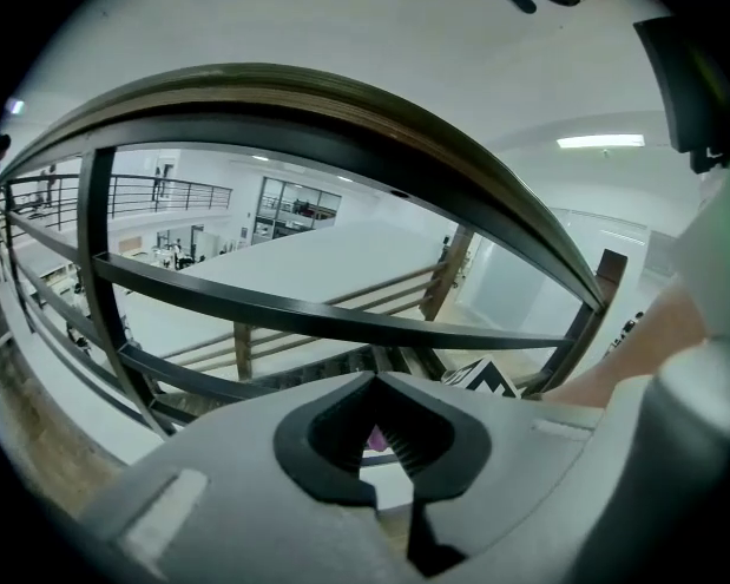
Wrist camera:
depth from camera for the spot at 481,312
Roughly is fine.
It's roughly 3.12 m from the lens.

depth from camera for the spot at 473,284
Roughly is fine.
It's roughly 3.23 m from the lens.

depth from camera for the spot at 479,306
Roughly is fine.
It's roughly 3.20 m from the lens.

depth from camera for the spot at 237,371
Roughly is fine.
It's roughly 1.87 m from the lens.

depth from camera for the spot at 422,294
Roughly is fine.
It's roughly 1.91 m from the lens.

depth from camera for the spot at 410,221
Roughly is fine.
It's roughly 3.34 m from the lens.

